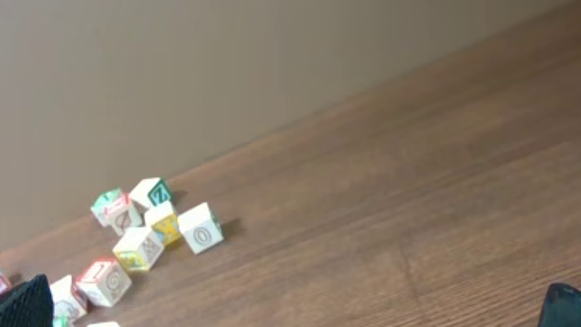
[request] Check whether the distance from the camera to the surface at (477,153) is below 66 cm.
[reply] yes
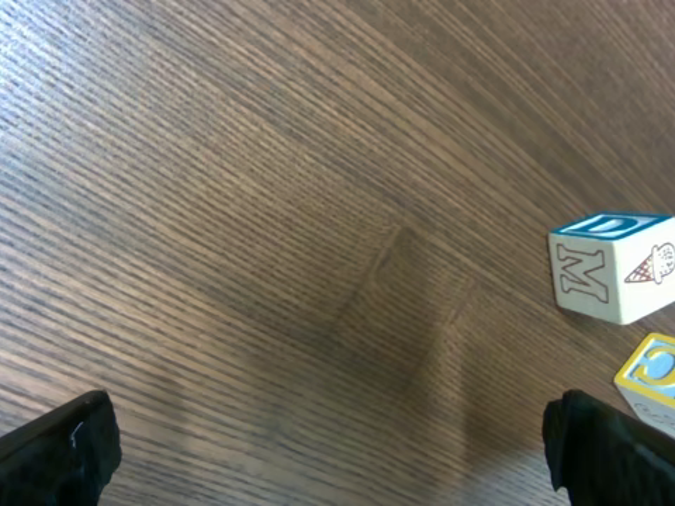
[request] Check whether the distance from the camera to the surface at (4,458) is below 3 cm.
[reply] no
